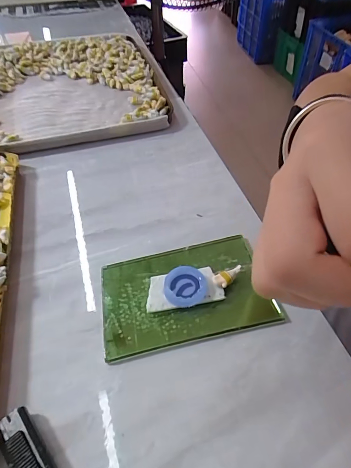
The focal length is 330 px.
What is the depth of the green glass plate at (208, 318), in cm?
20.6
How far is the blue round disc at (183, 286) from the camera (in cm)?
20.3
